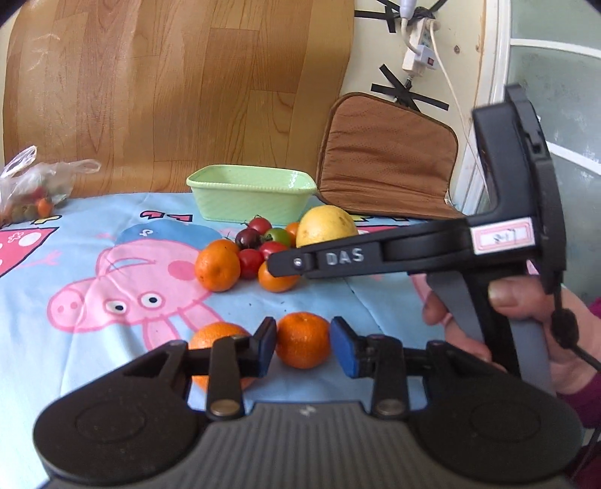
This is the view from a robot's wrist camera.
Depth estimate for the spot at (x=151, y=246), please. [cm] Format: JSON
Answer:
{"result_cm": 26.9}
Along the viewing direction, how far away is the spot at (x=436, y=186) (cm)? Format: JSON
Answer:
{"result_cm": 65.8}
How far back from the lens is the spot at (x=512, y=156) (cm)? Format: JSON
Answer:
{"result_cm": 9.3}
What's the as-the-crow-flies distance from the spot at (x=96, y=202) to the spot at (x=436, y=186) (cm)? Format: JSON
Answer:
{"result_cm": 75.5}
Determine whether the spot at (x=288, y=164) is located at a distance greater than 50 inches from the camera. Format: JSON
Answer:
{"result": false}
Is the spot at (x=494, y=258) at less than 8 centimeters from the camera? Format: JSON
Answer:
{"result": false}
